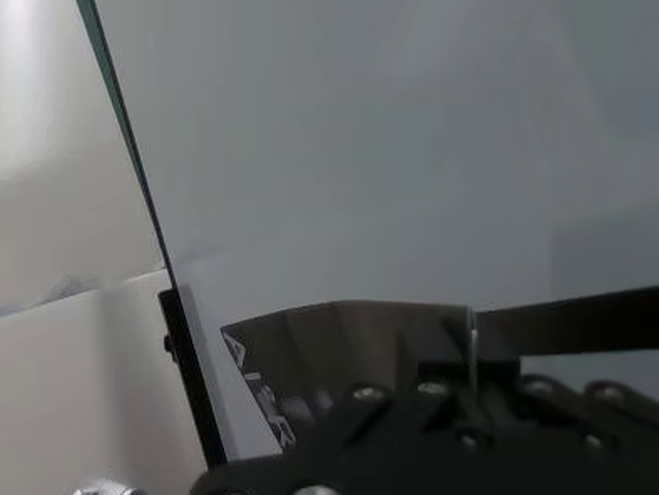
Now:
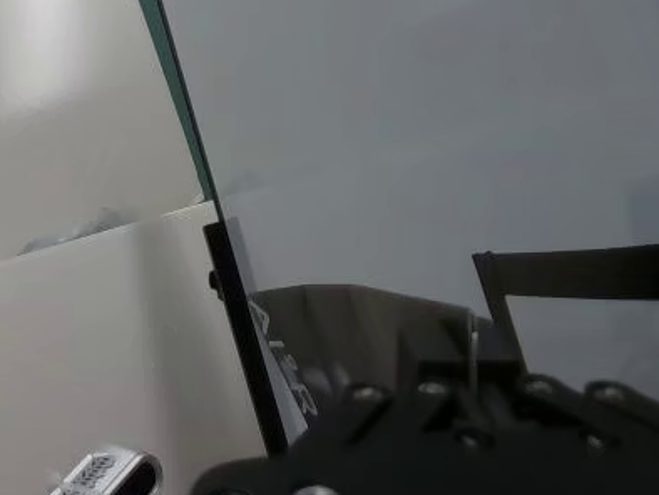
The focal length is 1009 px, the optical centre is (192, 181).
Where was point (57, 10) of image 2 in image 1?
[26, 87]
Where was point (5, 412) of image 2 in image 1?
out of view
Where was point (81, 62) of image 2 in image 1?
[47, 136]
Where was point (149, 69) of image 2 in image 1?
[113, 143]
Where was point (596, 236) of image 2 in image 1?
[452, 300]
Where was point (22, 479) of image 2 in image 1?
out of view
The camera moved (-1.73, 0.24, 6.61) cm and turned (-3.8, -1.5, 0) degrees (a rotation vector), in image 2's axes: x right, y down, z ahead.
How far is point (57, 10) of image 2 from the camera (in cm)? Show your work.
Same point in image 1: (26, 87)
Lens distortion: small
Without the rotation = (26, 87) rotated by (3.8, 1.5, 0) degrees = (52, 19)
Shift in y = 19 - 10 = 9 px, too small to triangulate
Depth ≈ 135.1 cm
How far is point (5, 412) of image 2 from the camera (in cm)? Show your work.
Same point in image 1: out of view, so can't triangulate
Depth ≈ 102.5 cm
